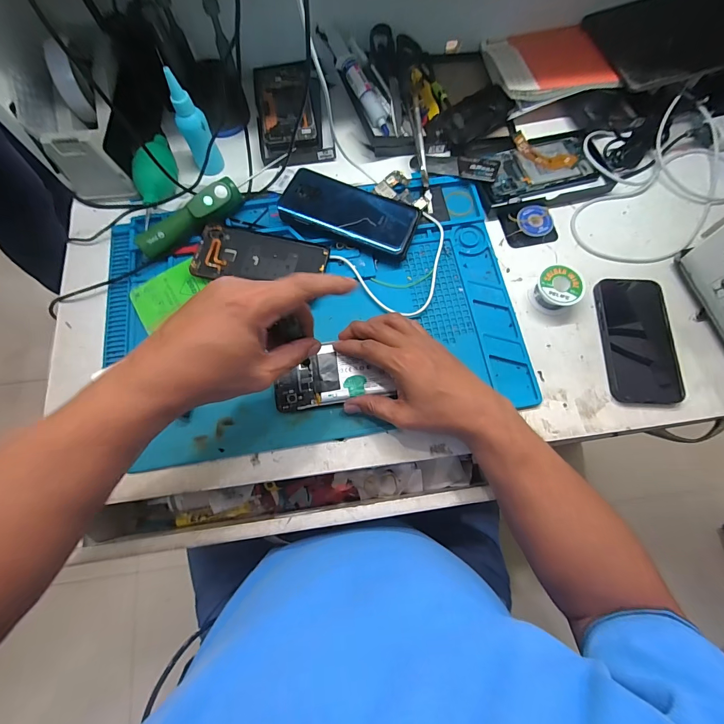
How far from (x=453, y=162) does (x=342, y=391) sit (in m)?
0.352

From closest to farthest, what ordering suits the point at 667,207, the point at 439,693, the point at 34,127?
the point at 439,693
the point at 34,127
the point at 667,207

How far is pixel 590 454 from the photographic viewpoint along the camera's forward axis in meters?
1.257

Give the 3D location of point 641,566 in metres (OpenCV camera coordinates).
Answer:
(0.251, 0.183, 0.319)

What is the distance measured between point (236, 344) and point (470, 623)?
26.4cm

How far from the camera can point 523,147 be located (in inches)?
19.40

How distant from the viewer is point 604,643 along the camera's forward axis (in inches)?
10.98

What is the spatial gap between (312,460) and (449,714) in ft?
0.754

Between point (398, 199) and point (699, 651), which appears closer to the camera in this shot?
point (699, 651)

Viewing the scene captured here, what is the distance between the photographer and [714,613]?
3.247 feet

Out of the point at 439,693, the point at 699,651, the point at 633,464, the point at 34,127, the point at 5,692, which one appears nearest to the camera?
the point at 439,693

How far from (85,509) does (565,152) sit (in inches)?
25.80

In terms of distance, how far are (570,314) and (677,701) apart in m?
0.344

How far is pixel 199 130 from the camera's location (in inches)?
17.20

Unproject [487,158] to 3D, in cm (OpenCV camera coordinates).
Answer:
(17.0, -27.6, 48.4)

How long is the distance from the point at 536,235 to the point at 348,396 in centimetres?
31.9

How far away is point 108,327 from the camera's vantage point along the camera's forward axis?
16.55 inches

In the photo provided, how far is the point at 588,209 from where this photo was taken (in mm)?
480

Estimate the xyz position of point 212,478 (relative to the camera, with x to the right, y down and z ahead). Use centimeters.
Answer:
(-15.6, 12.2, 37.3)

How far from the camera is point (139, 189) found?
0.451 m

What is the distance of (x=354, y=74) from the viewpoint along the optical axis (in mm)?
474

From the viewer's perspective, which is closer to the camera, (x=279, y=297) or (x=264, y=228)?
(x=279, y=297)

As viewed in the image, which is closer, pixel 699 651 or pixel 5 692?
pixel 699 651
